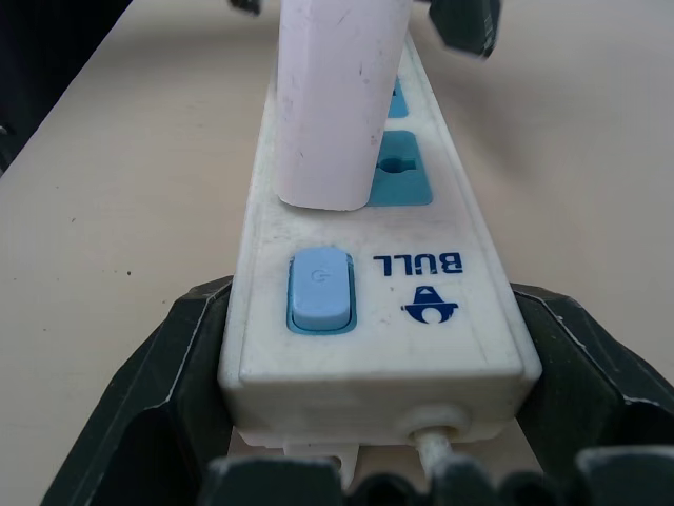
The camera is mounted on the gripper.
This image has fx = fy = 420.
The z-distance from the camera to the spot at (401,172) is 10.2 centimeters.
Along the camera's viewing axis, the spot at (414,371) is 7.0 centimeters out.
Seen from the camera, the spot at (38,146) lies at a depth of 17.5 centimeters.
Of the two, the spot at (458,202) and the spot at (581,415), the farther is the spot at (458,202).
